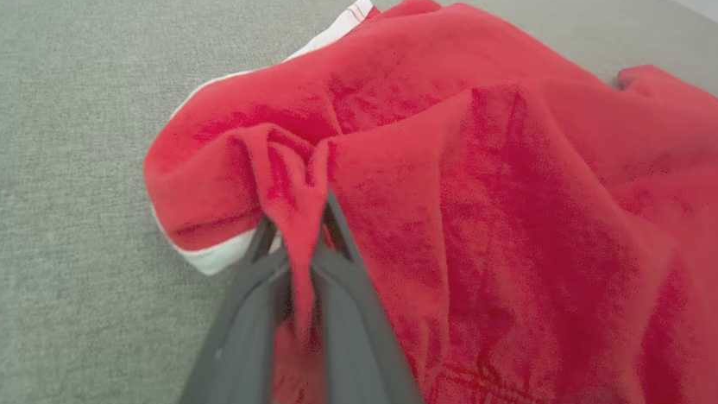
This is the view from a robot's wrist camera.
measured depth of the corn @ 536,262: corn not visible
